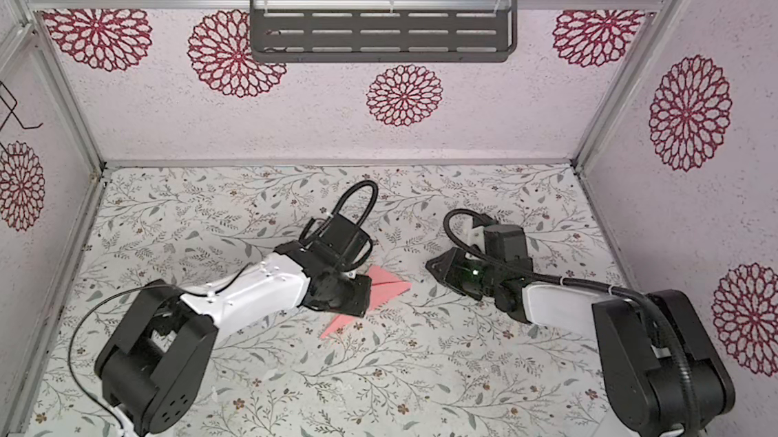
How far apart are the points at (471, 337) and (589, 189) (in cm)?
57.0
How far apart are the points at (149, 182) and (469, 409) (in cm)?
83.8
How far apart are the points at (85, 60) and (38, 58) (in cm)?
8.5
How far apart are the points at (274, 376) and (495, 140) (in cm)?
76.8
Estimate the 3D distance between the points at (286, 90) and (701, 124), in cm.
79.2
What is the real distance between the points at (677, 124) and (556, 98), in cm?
25.3
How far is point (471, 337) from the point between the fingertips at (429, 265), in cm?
15.3
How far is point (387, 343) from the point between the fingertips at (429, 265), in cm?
17.0
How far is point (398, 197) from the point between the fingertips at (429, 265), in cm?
23.7
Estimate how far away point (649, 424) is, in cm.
48.1
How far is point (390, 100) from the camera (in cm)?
116.4
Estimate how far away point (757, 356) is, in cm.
79.9
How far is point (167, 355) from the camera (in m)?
0.494
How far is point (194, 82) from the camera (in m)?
1.113
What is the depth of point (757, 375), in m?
0.797
